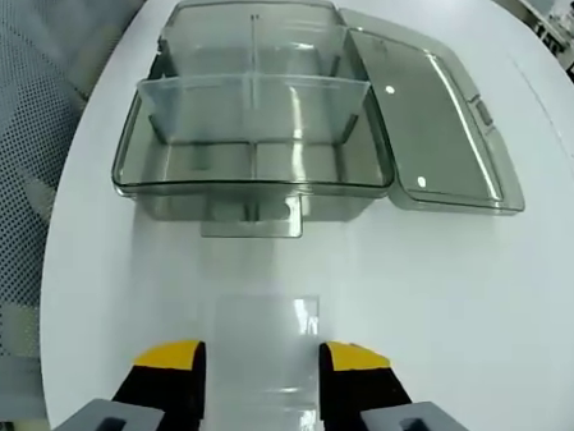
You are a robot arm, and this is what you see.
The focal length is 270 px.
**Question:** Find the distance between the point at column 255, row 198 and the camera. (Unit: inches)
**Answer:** Around 4.1 inches.

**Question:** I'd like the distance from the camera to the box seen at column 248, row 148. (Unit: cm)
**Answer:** Around 15.3 centimetres.

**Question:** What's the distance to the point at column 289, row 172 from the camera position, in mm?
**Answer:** Around 150 millimetres.

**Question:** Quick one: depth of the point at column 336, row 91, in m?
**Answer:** Around 0.118 metres.

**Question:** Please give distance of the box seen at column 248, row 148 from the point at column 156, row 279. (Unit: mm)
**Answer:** Around 89 millimetres.

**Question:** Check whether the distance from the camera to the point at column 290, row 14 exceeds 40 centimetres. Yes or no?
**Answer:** No.

